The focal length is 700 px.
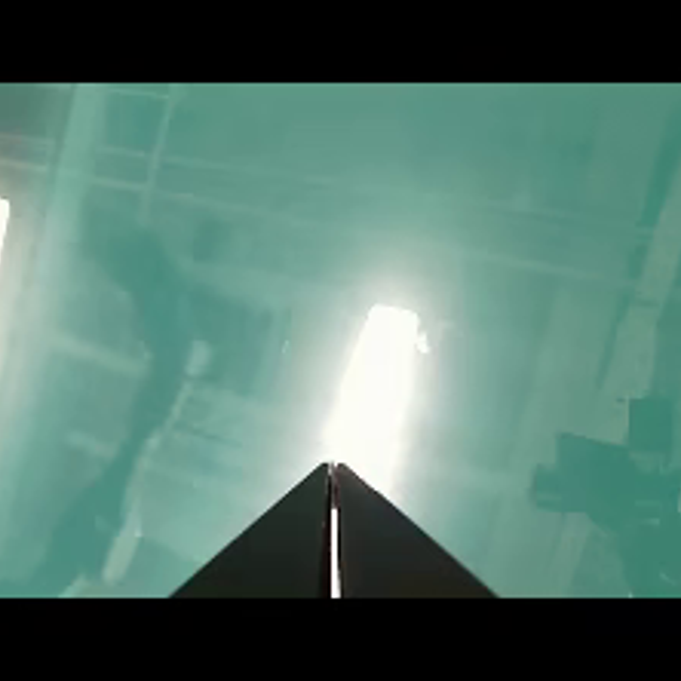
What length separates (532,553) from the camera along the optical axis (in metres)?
0.355

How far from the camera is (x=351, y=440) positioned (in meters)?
0.394

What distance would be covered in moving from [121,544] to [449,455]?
217 millimetres

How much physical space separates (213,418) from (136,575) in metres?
0.112

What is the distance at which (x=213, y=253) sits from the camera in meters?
0.438

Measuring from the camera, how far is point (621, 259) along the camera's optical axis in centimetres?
35.5

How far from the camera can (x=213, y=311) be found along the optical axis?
433 millimetres

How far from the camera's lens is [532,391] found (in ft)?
1.191

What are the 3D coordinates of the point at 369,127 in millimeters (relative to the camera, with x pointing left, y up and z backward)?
(-16, 121, -410)

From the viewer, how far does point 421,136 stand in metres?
0.399

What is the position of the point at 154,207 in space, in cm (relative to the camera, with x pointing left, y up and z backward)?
(12.1, 8.7, -45.6)

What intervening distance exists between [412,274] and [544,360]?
0.084 metres

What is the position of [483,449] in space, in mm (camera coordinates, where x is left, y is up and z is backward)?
(-74, -57, -369)

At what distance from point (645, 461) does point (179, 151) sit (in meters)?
0.326

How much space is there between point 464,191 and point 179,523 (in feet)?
0.843

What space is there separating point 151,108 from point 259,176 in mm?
97

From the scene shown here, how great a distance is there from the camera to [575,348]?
0.358m

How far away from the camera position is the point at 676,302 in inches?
13.55
